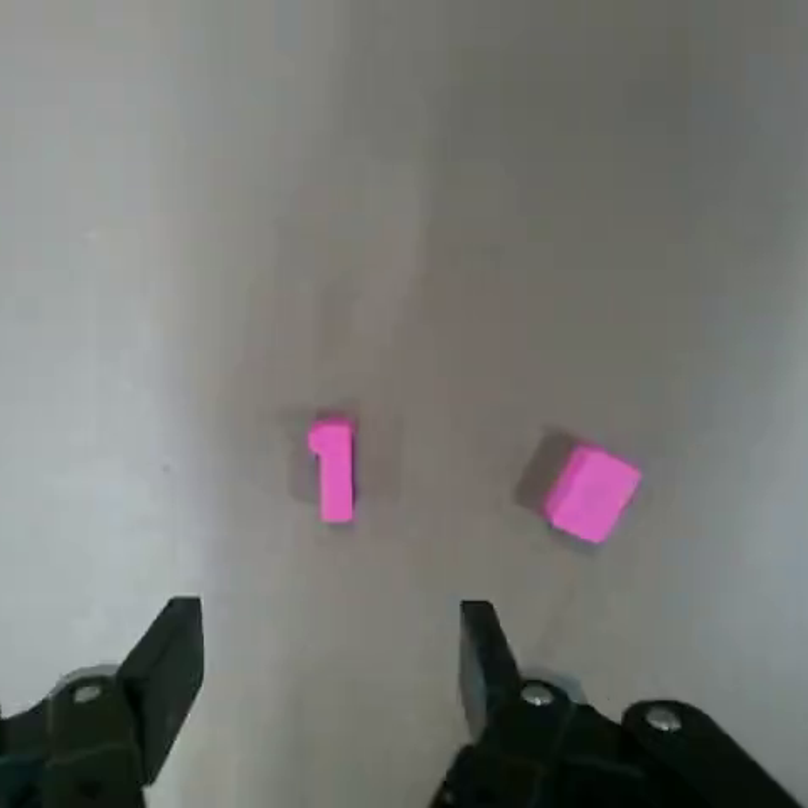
Lining up with the pink square block seen at (591, 492) — what's the left/right and up/down move for the gripper (inches)? A rough figure will do. right: 4 inches and up: 0 inches
how far in front of the tool tip is the pink square block seen at (591, 492), along the approach
Measure in inches. A rough figure will do. 4 inches
